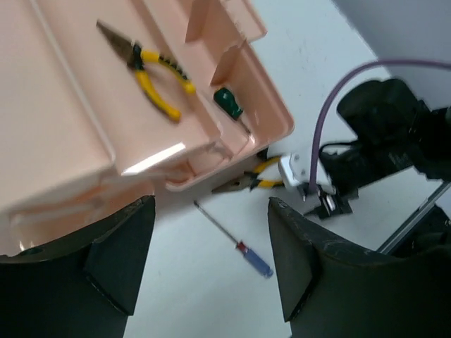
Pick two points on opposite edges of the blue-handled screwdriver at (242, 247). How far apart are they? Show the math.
True size ≈ 17.1 cm
Edge pixels: (195, 201), (271, 276)
Size in pixels = √((271 - 195)² + (276 - 201)²) = 107 px
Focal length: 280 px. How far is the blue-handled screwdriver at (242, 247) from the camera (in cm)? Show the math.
Depth = focal length × true size / size in pixels = 280 × 17.1 / 107 = 44.7 cm
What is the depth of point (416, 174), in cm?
57.3
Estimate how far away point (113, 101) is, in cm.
32.9
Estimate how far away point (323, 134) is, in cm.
54.6
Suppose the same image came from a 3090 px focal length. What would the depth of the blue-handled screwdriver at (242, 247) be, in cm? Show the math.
Depth = focal length × true size / size in pixels = 3090 × 17.1 / 107 = 493.8 cm
